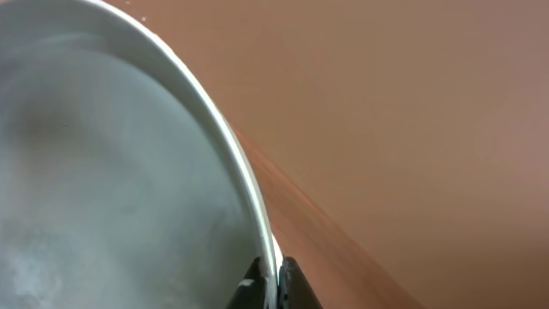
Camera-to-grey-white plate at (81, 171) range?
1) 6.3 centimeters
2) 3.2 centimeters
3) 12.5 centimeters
3)
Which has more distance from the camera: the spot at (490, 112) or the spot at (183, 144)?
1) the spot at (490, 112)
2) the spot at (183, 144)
1)
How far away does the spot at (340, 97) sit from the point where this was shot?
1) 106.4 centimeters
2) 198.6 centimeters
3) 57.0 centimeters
3)
